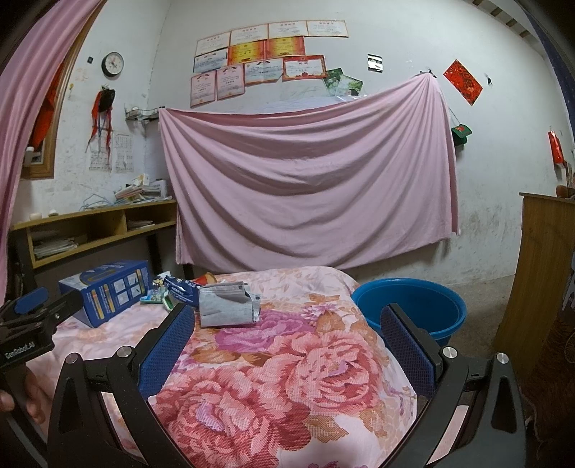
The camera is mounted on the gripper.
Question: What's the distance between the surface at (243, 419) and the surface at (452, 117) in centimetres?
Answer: Around 176.9 cm.

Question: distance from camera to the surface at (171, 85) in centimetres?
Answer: Around 121.0 cm.

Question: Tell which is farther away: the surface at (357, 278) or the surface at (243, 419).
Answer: The surface at (357, 278).

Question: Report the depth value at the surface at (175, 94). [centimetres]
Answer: Around 122.2 cm.

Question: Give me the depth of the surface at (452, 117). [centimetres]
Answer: Around 100.9 cm.

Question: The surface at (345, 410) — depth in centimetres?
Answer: Around 13.8 cm.

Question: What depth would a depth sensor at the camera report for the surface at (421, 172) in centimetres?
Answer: Around 108.9 cm.

